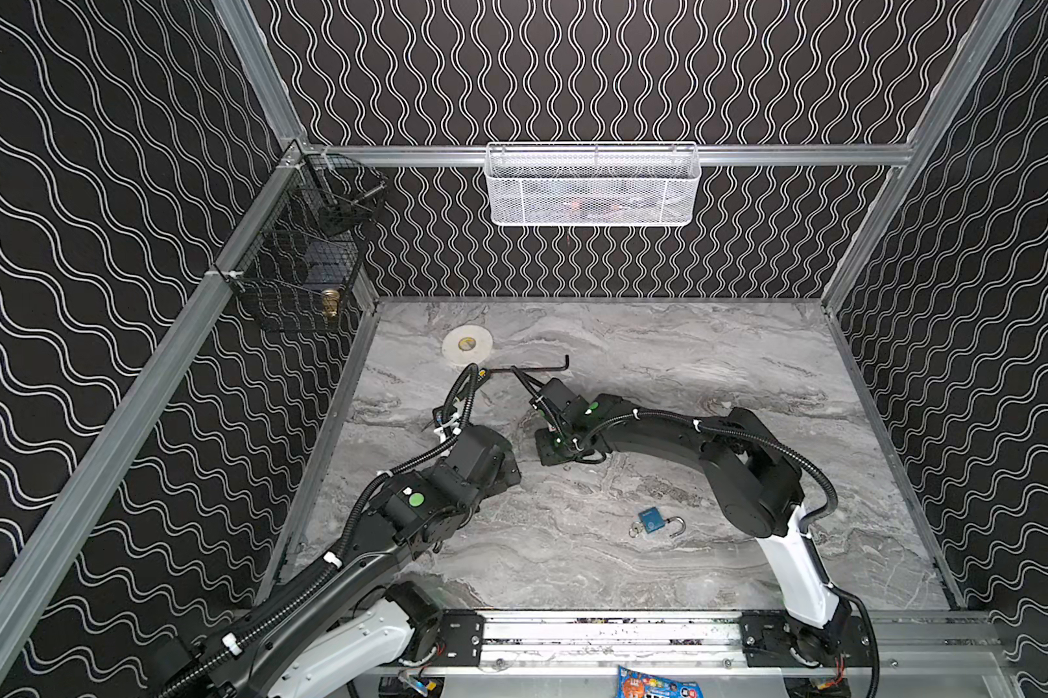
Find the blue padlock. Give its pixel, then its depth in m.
(652, 520), 0.874 m
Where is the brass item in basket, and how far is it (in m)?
(331, 297), 0.827 m
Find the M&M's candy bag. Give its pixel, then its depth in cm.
(637, 694), 70.1 cm
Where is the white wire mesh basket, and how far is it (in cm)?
(588, 185), 61.5 cm
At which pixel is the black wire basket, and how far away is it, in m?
(297, 264), 0.956 m
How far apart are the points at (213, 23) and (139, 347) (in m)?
0.512
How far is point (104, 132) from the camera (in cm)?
55.0
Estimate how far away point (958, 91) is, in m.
0.838
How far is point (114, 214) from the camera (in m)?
0.562
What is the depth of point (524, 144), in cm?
96.3
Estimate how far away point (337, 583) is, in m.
0.461
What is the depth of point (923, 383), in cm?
92.1
